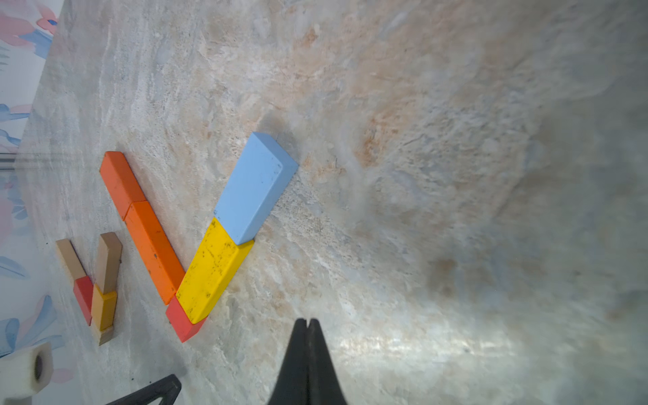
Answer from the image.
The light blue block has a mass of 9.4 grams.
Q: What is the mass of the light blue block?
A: The mass of the light blue block is 9.4 grams.
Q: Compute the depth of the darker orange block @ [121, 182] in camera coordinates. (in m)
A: ~0.215m
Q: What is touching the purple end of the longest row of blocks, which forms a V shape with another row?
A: No end is purple.
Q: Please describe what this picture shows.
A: The picture shows colored blocks arranged in two V-like shapes on a mottled grey and brown surface, with a dark pointed gripper at the bottom edge and a floral-patterned area at the left.
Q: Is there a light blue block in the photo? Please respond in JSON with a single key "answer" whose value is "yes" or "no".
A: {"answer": "yes"}
